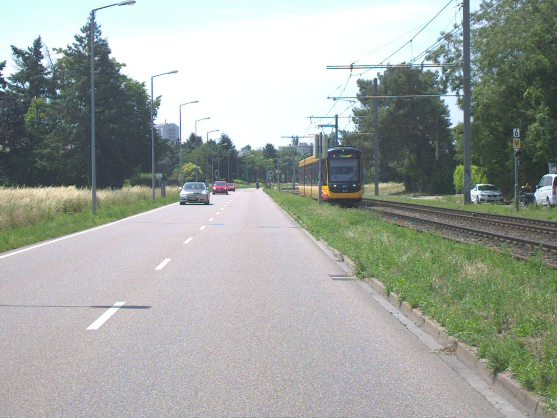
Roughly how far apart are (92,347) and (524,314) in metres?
3.99

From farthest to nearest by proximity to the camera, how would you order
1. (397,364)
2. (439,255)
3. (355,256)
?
(355,256) → (439,255) → (397,364)

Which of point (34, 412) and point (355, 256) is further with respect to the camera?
point (355, 256)

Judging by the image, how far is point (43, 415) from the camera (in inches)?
309

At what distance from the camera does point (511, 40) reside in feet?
224

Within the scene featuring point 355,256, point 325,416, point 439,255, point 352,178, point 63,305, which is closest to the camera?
point 325,416

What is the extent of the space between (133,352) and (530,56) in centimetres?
6750

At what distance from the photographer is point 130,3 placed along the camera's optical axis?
47008mm

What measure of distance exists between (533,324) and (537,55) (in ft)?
196

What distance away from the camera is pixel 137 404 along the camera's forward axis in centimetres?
826

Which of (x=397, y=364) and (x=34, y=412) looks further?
(x=397, y=364)

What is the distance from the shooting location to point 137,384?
9084 millimetres

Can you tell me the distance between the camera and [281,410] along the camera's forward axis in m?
8.09

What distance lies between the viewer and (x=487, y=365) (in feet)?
31.9

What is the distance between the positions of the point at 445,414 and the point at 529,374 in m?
0.75

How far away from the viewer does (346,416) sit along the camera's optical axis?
793 cm

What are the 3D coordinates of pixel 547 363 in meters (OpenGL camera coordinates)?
(1.98, -1.13, -8.83)

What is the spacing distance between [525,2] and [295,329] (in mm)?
68310

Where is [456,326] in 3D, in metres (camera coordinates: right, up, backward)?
(1.74, -1.14, -11.72)

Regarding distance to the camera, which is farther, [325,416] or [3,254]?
[3,254]

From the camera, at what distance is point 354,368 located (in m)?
10.0

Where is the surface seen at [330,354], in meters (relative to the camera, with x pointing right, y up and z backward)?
(0.47, -1.29, -10.63)

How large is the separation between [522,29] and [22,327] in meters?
60.8
